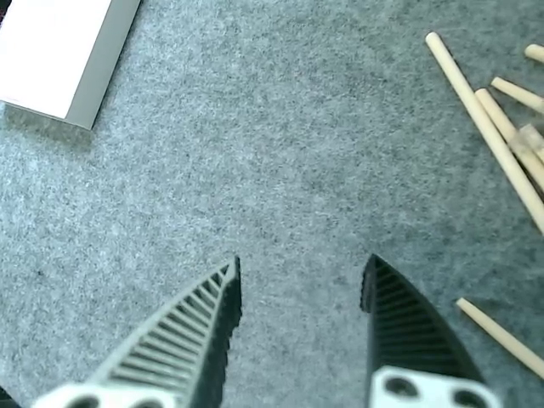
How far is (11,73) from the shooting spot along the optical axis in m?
0.271

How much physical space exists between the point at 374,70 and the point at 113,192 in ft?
0.568

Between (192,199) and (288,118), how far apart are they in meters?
0.072

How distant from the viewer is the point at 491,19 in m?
0.180

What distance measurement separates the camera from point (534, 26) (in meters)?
0.173

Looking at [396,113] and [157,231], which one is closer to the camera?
[396,113]

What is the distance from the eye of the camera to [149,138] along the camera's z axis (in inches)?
9.60

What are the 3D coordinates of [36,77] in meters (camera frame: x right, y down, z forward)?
(-0.159, -0.086, 0.261)

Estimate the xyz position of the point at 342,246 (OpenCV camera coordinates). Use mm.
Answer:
(35, 21, 188)

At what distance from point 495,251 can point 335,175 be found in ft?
0.257

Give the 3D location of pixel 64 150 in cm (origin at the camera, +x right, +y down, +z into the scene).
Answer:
(-14.5, -3.8, 27.0)

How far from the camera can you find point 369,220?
0.608 feet

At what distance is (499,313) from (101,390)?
0.154m

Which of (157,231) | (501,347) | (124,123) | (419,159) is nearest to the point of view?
(501,347)

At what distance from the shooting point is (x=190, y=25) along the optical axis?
24.7 cm

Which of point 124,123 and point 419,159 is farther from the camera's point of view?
point 124,123

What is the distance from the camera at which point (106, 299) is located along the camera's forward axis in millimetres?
234

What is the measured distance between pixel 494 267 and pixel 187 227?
0.155m

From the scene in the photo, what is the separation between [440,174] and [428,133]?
2.1 centimetres

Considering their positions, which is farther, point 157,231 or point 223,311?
point 157,231

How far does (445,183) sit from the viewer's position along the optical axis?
0.577ft

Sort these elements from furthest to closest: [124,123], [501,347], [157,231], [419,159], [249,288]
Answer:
[124,123]
[157,231]
[249,288]
[419,159]
[501,347]

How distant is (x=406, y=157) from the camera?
18.4 centimetres
